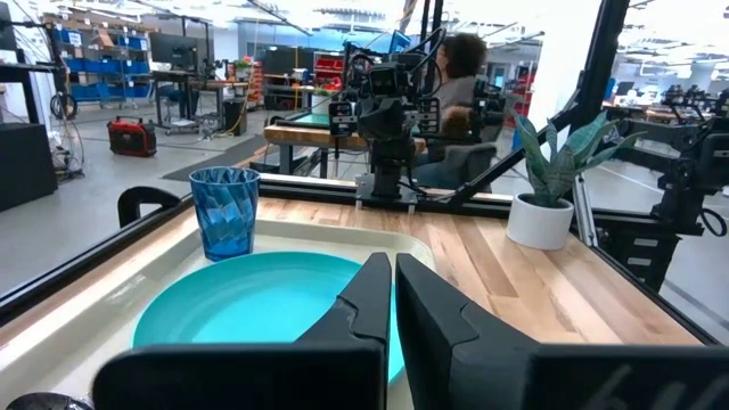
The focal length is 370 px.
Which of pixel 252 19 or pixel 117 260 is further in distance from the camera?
pixel 252 19

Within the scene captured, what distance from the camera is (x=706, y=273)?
2482mm

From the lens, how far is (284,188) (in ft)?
2.558

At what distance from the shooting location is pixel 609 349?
0.036 m

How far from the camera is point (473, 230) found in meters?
0.684

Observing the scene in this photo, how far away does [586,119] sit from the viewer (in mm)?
676

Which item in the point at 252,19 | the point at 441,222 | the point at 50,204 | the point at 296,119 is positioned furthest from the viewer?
the point at 252,19

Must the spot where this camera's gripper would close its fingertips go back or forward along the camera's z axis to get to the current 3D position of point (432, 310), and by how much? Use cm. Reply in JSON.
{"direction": "back", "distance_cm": 4.0}

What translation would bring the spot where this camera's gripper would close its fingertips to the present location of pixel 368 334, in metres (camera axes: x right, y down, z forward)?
(-0.010, 0.002, -0.048)

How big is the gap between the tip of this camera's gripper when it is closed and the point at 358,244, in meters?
0.473

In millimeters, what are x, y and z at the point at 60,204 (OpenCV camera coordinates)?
(-2278, -28, 2713)

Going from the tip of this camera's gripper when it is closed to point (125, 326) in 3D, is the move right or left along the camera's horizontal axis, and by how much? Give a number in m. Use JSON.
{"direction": "left", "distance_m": 0.244}

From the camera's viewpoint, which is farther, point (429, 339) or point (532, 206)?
point (532, 206)

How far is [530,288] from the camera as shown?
1.626 ft

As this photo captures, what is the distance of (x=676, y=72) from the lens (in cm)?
408.5

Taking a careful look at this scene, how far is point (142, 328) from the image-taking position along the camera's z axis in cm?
32.4

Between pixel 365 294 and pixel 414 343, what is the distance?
0.62 inches

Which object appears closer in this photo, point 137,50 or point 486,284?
point 486,284

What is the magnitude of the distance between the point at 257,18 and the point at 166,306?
540.0 cm

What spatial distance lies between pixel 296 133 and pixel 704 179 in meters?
1.432

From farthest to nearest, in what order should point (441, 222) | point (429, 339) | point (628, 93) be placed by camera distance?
point (628, 93), point (441, 222), point (429, 339)

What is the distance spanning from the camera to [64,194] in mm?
2907

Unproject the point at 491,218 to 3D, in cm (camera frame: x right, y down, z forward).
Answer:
(25.5, 2.0, 75.4)

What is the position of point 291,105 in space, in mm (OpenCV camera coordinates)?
(-1085, -1468, 5257)

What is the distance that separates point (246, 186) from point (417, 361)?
431 millimetres

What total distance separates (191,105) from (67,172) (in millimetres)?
2274

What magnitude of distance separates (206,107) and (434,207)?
5.787m
